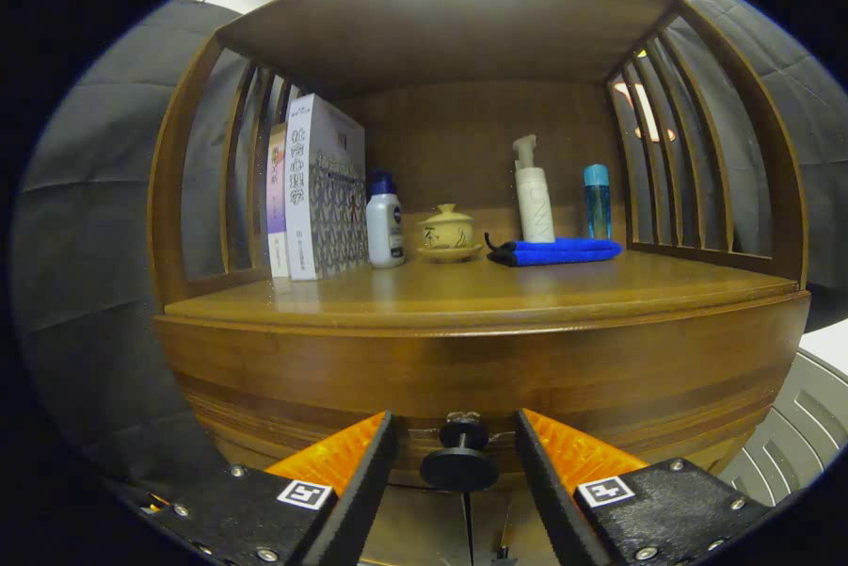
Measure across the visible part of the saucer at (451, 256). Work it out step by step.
Actual span ≈ 6.9 cm
Opposite edges: (423, 255), (477, 252)
Apparent span = √((477 − 423)² + (255 − 252)²) = 54 px
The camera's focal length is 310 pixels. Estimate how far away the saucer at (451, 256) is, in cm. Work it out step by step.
Depth = focal length × actual span / apparent span = 310 × 6.9 / 54 = 39.6 cm
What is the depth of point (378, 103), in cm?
45.9
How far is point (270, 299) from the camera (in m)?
0.211
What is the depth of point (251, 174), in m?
0.306
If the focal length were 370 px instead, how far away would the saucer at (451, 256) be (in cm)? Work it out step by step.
Depth = focal length × actual span / apparent span = 370 × 6.9 / 54 = 47.3 cm
